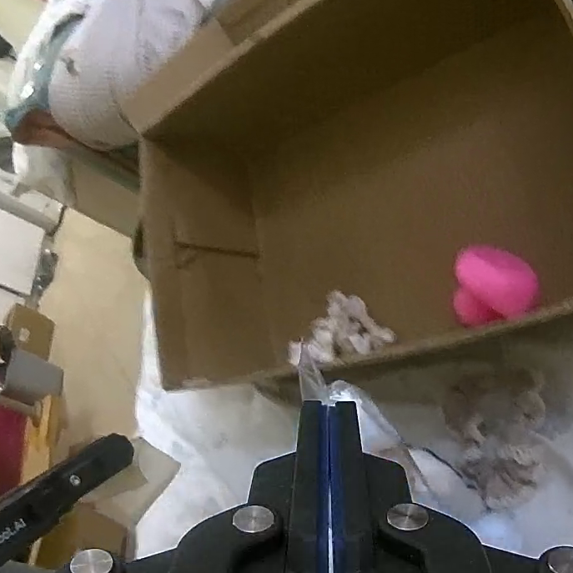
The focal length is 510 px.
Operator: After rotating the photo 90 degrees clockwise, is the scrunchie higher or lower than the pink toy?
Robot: Higher.
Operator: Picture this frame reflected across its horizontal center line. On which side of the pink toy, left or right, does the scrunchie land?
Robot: Left.
